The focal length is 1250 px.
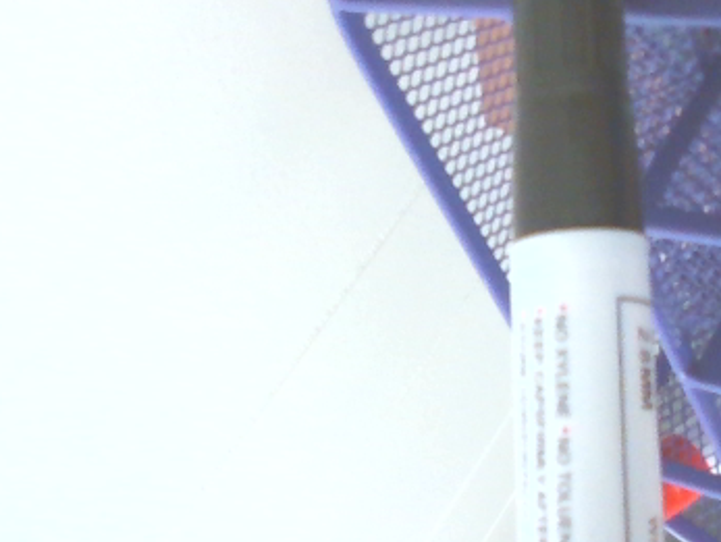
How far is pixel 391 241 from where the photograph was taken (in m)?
0.428

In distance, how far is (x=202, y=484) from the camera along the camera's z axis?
1.243 ft

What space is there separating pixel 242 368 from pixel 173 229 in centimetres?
6.3

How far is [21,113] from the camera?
0.905 feet

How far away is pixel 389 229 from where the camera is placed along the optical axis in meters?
0.424

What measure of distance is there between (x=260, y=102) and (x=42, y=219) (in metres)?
0.078

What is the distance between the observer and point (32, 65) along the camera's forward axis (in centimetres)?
27.5

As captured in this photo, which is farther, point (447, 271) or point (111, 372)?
point (447, 271)

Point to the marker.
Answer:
(576,418)

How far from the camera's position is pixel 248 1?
0.327m

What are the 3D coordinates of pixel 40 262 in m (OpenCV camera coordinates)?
(-0.075, -0.002, 0.295)

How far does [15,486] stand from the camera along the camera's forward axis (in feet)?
1.014

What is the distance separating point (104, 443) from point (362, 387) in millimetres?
131

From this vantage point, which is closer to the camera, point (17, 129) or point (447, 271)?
point (17, 129)

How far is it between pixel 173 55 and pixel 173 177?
0.104ft

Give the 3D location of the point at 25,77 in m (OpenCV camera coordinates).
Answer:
(-0.073, -0.042, 0.274)

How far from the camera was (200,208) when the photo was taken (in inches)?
13.29
